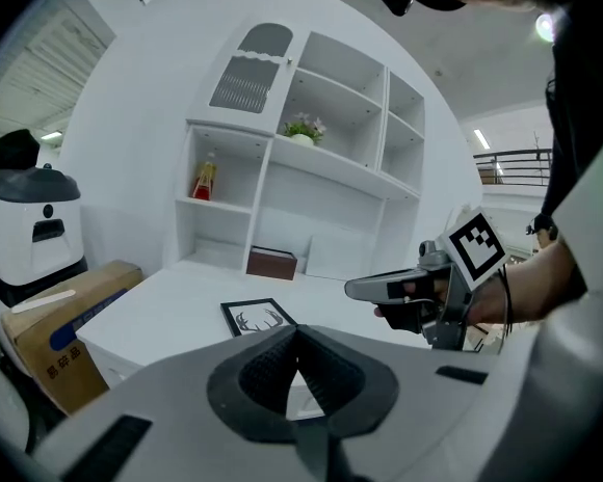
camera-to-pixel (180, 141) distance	37.6 cm
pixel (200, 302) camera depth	33.5 cm
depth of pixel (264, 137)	44.6 cm
